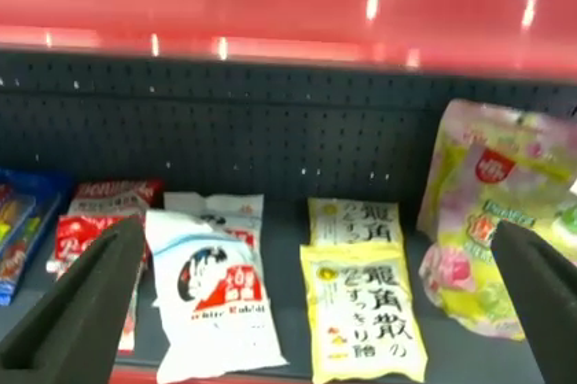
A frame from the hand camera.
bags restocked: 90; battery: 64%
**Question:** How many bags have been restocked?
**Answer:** 90 bags have been restocked.

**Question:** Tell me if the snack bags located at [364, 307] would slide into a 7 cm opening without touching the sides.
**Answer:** No

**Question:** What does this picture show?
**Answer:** It shows a gripper's view of a store shelf holding colourful bags of candy and snacks.

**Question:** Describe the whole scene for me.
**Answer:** Bags of sweets and snacks stand on a dark store shelf with a perforated back panel and a glossy red edge above. White bags with a rabbit picture are left of centre, yellow bags with Japanese writing are right of centre, and pink and green pouches stand on the right. Two dark gripper fingers reach in from the lower left and lower right.

